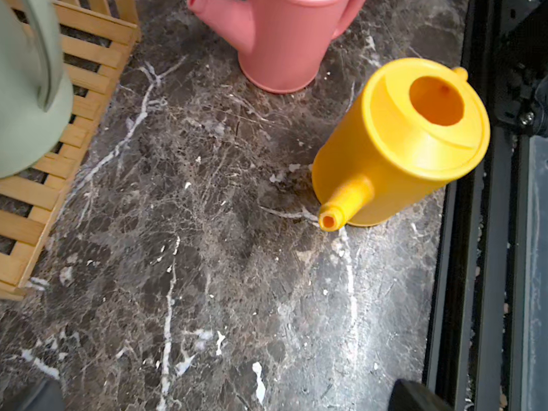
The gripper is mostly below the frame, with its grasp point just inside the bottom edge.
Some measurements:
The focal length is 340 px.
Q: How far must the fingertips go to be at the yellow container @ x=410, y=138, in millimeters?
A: roughly 210 millimeters
